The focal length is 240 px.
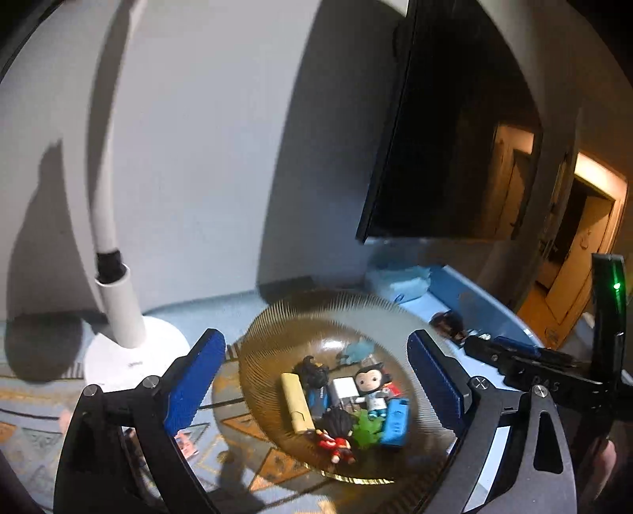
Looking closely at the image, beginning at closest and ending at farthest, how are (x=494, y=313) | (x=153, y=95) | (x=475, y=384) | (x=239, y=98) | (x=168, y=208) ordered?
(x=475, y=384) < (x=153, y=95) < (x=239, y=98) < (x=168, y=208) < (x=494, y=313)

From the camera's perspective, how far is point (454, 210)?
37.9cm

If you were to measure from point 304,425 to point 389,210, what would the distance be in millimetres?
273

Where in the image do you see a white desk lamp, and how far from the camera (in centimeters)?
(119, 313), 20.6 centimeters

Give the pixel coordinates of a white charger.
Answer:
(343, 392)

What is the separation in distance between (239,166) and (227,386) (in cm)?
27.2

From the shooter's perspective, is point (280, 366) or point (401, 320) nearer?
point (280, 366)

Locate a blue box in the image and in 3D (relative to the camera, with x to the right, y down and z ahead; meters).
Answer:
[395, 421], at (0.096, 0.183, 0.228)

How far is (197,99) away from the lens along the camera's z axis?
0.676ft

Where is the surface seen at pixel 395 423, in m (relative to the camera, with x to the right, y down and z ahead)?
(0.095, 0.184, 0.224)

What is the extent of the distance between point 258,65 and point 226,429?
419 millimetres

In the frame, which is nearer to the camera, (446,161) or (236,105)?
(236,105)

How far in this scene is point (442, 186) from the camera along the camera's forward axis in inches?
12.91

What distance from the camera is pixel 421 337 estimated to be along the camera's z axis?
9.8 centimetres

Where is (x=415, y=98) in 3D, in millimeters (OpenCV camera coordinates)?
(123, -200, 225)

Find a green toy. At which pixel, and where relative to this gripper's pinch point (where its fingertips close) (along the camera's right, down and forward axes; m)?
(365, 429), offset (0.058, 0.149, 0.089)

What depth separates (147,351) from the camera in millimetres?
239

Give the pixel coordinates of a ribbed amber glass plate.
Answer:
[276, 324]

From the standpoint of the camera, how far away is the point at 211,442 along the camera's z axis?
0.609 ft

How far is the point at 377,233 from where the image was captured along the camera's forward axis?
0.309 metres

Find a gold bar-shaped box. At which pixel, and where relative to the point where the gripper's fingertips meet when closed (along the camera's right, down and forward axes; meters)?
(295,402), offset (-0.019, 0.116, 0.104)

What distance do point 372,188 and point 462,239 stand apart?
1.024ft

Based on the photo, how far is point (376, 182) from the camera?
272 millimetres
